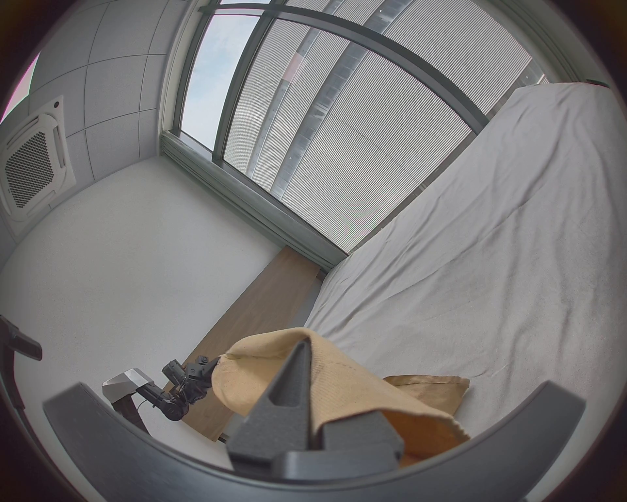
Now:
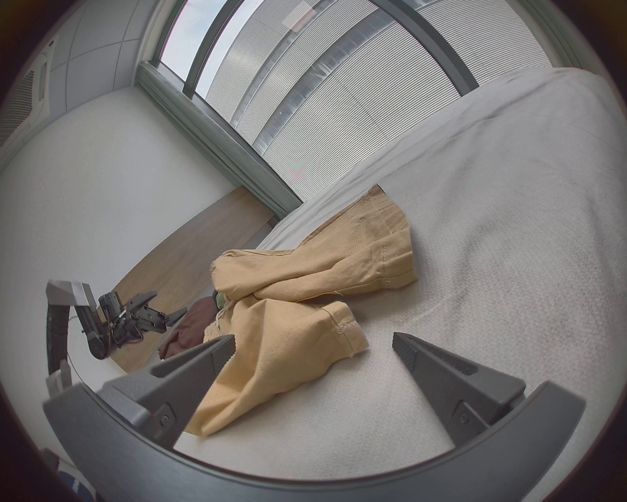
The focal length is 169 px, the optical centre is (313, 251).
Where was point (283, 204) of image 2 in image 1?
[328, 258]
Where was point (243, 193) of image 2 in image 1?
[289, 252]
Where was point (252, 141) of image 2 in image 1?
[289, 204]
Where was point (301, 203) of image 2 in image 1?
[345, 256]
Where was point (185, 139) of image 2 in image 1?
[224, 206]
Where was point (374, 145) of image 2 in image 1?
[406, 194]
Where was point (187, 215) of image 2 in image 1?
[243, 281]
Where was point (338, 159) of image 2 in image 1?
[375, 211]
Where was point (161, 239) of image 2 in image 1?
[224, 308]
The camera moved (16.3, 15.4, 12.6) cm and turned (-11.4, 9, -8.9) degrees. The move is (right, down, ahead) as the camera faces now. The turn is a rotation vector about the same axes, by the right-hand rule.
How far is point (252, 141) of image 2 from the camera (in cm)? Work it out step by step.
Same point in image 1: (289, 204)
Lens distortion: too large to triangulate
Estimated depth ~ 121.8 cm
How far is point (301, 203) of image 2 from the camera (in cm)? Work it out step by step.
Same point in image 1: (345, 256)
Lens distortion: small
Without the rotation = (345, 256) rotated by (11.4, -9, 8.9) degrees = (320, 225)
Disparity in y = 225 - 203 = 22 px
Pixels from centre = 225 - 251 = -26 px
Depth = (focal length * move down - pixels from centre * move ahead) / disparity = (169 * 15.4 - (-26) * 12.6) / 22 = (2602.6 - (-327.6)) / 22 = 2930.2 / 22 = 133.2 cm
